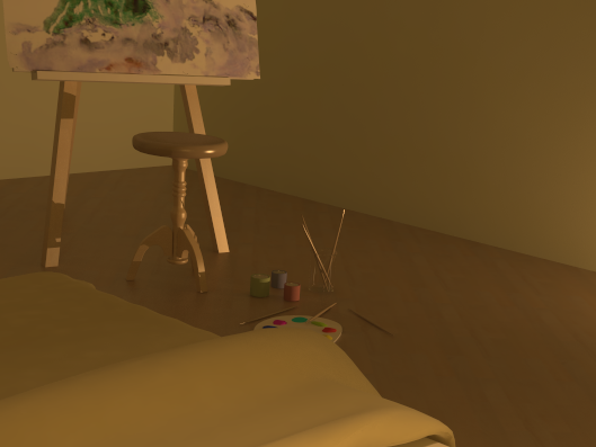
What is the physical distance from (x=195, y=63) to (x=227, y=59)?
0.49 ft

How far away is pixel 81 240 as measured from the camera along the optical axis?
4.45 m

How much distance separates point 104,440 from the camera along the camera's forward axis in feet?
4.99

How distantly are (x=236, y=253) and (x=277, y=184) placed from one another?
151 cm

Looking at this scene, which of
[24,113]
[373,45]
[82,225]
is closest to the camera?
[82,225]

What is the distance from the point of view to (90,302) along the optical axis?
2205mm

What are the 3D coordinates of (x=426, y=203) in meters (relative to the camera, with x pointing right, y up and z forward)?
(0.66, 0.11, 5.13)

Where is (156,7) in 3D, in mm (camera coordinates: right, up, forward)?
(-558, 859, 4157)

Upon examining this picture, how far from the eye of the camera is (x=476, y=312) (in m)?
3.76

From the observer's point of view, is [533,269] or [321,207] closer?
[533,269]

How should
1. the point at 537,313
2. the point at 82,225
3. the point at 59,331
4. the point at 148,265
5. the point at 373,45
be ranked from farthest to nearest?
the point at 373,45
the point at 82,225
the point at 148,265
the point at 537,313
the point at 59,331

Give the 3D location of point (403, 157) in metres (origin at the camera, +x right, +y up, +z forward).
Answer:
(0.55, 0.34, 5.19)

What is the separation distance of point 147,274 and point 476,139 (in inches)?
71.4

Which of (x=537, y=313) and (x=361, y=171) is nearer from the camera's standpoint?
(x=537, y=313)

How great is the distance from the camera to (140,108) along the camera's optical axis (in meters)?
6.20

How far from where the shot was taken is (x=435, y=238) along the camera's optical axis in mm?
4956

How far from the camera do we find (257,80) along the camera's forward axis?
5.86 m

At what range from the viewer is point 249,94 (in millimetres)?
5916

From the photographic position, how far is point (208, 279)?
3971 mm

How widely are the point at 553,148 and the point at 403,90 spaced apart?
0.91 metres

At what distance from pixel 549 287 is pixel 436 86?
4.33 ft

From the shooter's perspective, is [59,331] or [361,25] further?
[361,25]

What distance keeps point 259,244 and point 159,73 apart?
90cm
